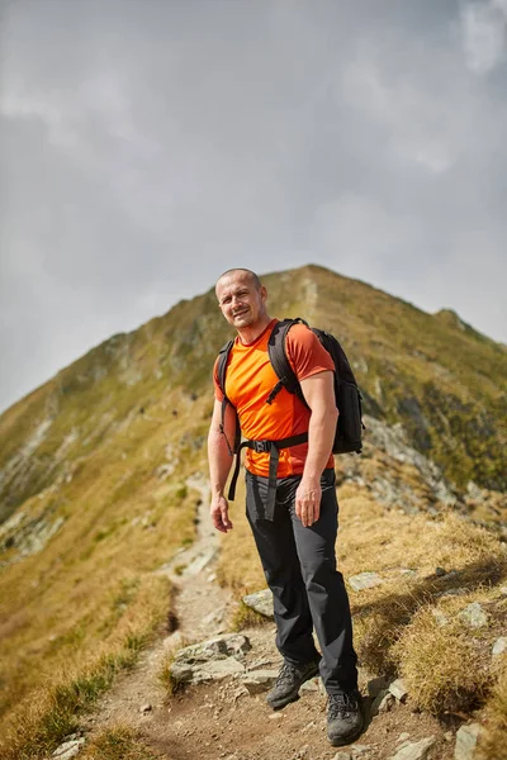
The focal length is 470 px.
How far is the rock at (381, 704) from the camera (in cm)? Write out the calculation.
Endpoints: (371, 707), (394, 699)
True size ≈ 23.7 cm
Size in pixels = √((394 − 371)² + (707 − 699)²) = 24 px
Distance from the camera = focal length × true size / size in pixels = 470 × 23.7 / 24 = 464.1 cm
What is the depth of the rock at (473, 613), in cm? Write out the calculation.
Endpoints: (459, 615), (487, 615)
True size ≈ 30.2 cm
Size in pixels = 487 − 459 = 28 px
Distance from the camera = focal length × true size / size in pixels = 470 × 30.2 / 28 = 506.9 cm
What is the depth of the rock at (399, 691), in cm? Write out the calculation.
Endpoints: (399, 678), (399, 701)
True size ≈ 22.1 cm
Size in pixels = 701 − 678 = 23 px
Distance from the camera = focal length × true size / size in pixels = 470 × 22.1 / 23 = 451.6 cm
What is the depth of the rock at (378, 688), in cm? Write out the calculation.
Endpoints: (366, 693), (385, 678)
True size ≈ 25.1 cm
Size in pixels = √((385 − 366)² + (693 − 678)²) = 24 px
Distance from the camera = focal length × true size / size in pixels = 470 × 25.1 / 24 = 491.5 cm
